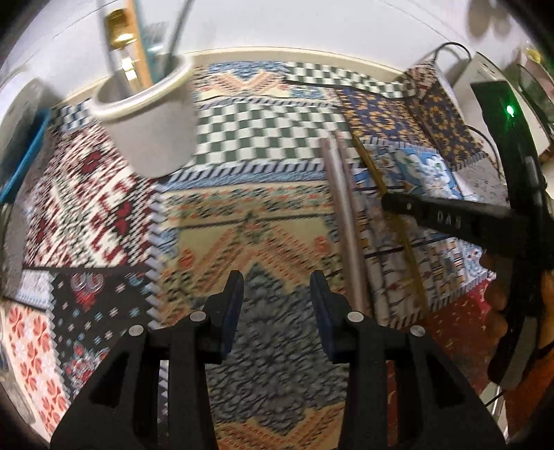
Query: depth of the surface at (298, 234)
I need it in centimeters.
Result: 17.3 cm
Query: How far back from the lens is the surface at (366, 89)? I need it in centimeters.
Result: 28.6 cm
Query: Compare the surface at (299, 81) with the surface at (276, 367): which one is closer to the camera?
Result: The surface at (276, 367)
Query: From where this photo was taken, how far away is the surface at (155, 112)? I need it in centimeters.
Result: 11.4 cm
